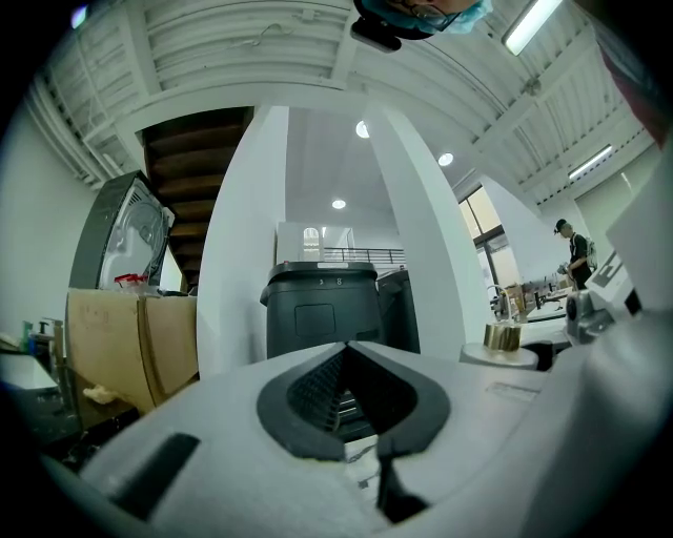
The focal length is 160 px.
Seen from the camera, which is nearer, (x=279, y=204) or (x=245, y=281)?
(x=245, y=281)

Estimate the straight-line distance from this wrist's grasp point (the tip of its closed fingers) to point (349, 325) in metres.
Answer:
0.561

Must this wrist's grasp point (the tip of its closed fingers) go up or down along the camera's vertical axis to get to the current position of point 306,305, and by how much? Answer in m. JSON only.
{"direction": "down", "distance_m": 0.095}

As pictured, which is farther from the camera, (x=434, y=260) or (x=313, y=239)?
(x=313, y=239)

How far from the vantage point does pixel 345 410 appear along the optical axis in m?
0.509

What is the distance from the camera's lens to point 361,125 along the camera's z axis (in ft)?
10.223

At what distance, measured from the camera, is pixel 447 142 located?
3028 mm

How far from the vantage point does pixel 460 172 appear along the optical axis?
3.892 m

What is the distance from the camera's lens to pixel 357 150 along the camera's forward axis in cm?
390.1

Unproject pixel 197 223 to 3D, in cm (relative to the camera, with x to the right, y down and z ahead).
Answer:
(-166.4, -51.1, 143.0)

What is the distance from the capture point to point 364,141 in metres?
3.643

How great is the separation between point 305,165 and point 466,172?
4992 millimetres

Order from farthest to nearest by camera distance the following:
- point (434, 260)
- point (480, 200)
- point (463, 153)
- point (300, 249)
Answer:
point (480, 200)
point (463, 153)
point (300, 249)
point (434, 260)

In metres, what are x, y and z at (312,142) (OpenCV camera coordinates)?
(-0.781, -3.357, 3.595)

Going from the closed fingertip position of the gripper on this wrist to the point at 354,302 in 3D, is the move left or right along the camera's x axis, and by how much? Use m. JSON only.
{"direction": "right", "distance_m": 0.048}

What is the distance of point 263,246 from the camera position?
1.138m

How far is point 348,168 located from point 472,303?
504.7 cm

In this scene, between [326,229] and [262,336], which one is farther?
[326,229]

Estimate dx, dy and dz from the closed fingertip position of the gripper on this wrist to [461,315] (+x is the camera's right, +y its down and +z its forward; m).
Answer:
(0.370, 0.100, 0.319)

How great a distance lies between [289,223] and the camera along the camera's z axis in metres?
1.751

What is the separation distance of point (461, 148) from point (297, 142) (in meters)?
4.429

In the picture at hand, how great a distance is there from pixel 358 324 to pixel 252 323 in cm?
58.7

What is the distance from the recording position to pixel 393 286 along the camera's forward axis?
38.49 inches

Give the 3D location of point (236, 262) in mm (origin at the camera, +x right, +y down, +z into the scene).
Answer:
(-459, -24, 618)

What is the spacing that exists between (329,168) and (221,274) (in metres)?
4.895

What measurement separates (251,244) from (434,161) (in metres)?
1.098

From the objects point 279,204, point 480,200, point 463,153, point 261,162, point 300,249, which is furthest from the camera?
point 480,200
